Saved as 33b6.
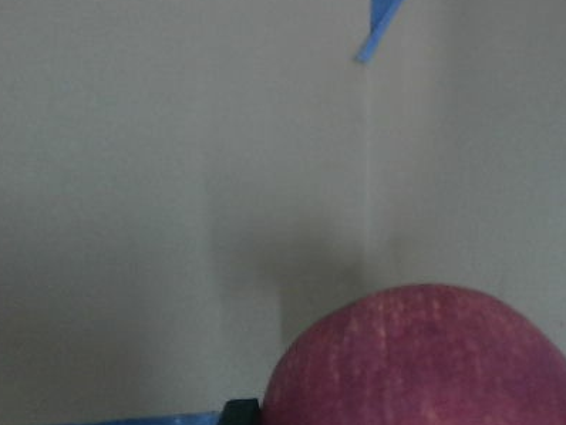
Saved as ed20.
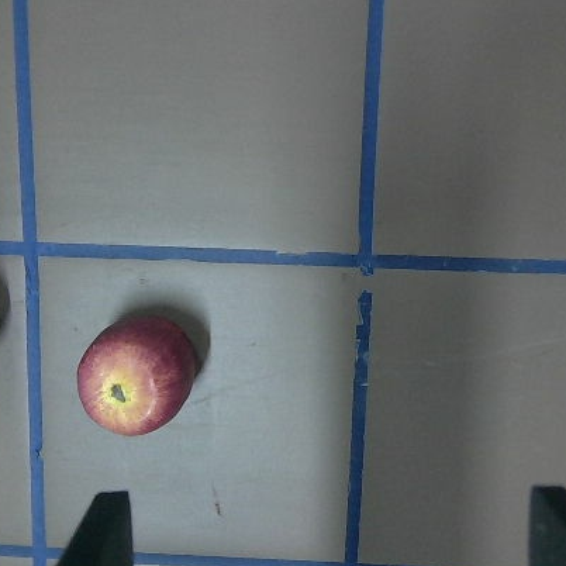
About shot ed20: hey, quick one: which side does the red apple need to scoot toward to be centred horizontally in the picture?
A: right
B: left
A
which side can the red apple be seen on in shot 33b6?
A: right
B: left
A
